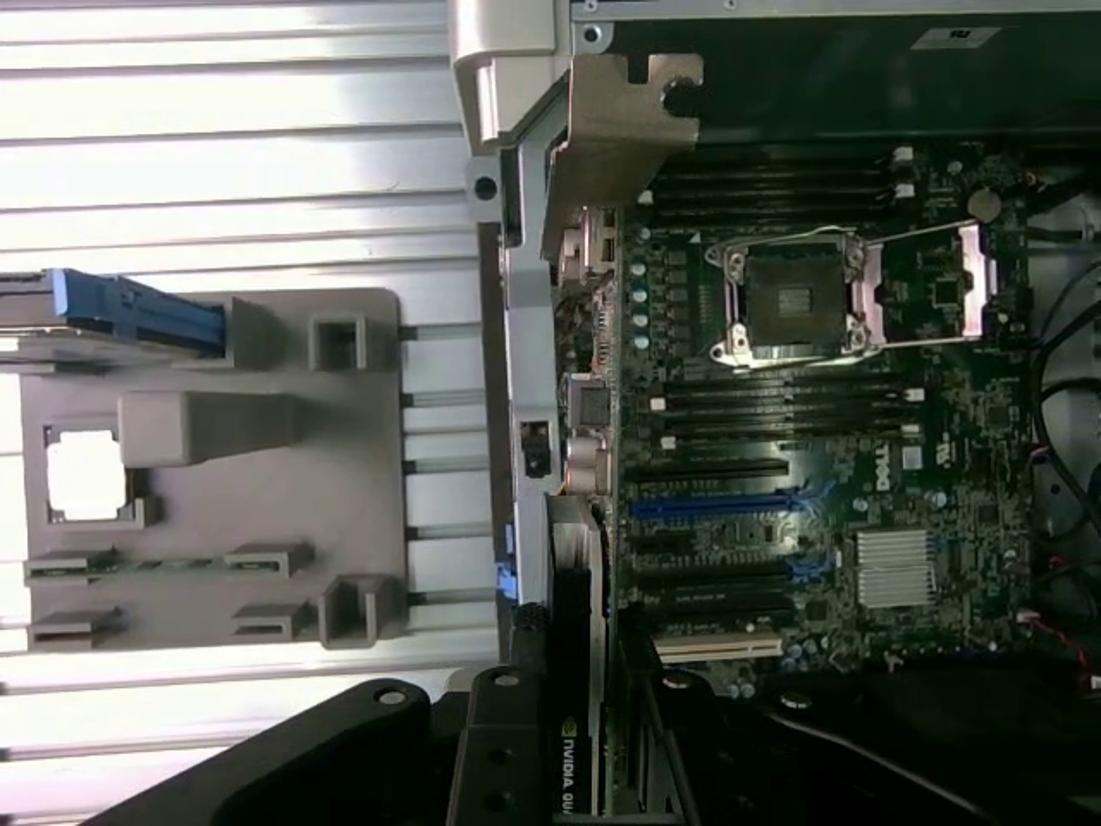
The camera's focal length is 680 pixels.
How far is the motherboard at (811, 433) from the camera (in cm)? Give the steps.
Real span ≈ 29.9 cm
Edges: (805, 153), (817, 668)
Apparent span = √((817 − 805)² + (668 − 153)²) = 515 px
Depth = focal length × real span / apparent span = 680 × 29.9 / 515 = 39.5 cm
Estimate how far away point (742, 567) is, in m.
0.395
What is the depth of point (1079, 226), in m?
0.413
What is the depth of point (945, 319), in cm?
39.5
